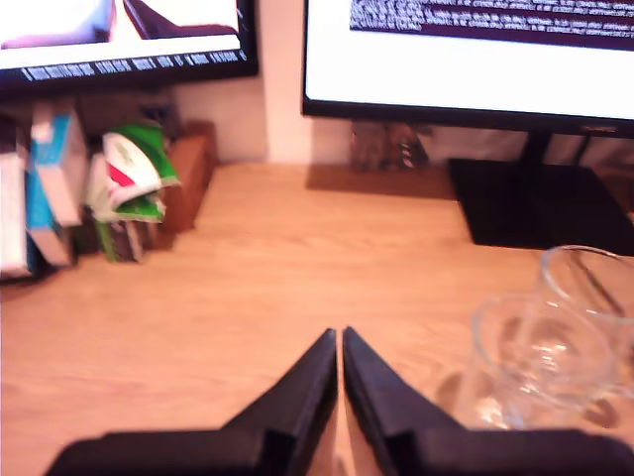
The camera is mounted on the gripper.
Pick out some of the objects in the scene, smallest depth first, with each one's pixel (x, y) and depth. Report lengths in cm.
blue and white book: [62, 171], 34.1 cm
blue and white book: [53, 242], 36.4 cm
black computer monitor: [48, 48], 36.9 cm
black computer monitor: [543, 68], 38.8 cm
green and white packet: [150, 139], 43.5 cm
brown wooden box: [193, 157], 46.6 cm

